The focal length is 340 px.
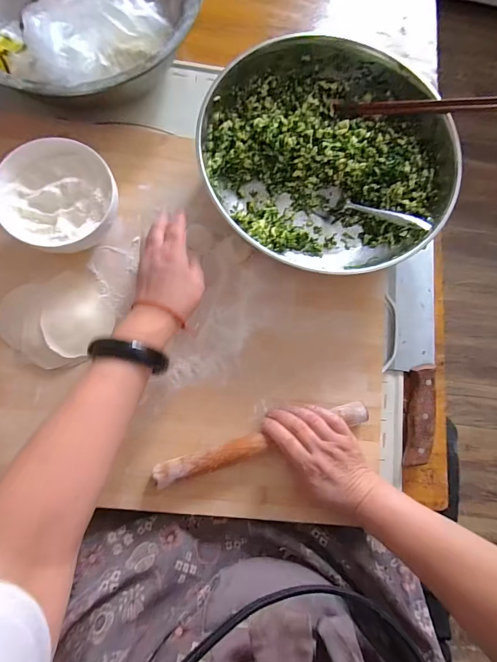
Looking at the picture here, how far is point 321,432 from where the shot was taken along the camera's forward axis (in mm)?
373

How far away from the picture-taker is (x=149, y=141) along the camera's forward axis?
18.50 inches

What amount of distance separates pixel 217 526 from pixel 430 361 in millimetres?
345

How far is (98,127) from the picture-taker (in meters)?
0.48

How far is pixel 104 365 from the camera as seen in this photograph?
0.28 m

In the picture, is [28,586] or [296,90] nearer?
[28,586]

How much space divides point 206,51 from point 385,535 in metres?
0.74

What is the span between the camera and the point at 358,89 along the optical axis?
0.46 metres

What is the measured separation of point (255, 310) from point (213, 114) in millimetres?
246

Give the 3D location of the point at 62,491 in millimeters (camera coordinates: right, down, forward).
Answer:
(-132, 114, 239)

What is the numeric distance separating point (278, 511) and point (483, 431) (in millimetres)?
982

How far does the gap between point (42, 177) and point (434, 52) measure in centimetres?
63.5

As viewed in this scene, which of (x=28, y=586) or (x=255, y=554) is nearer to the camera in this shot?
(x=28, y=586)

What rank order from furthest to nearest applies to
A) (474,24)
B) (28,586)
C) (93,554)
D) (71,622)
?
(474,24)
(93,554)
(71,622)
(28,586)

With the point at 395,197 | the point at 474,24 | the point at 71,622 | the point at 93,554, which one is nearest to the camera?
the point at 71,622

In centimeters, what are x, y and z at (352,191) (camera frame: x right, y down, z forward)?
(14.0, -18.8, 45.2)

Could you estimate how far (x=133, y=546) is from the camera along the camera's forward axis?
0.39 meters

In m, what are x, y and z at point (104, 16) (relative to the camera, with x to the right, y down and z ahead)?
(-0.171, -0.375, 0.402)

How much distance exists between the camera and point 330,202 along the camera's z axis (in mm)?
458

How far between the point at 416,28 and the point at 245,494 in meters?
0.77

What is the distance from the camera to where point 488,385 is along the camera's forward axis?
107.1cm

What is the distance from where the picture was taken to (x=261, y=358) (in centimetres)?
42.1

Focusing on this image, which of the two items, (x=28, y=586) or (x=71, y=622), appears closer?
(x=28, y=586)
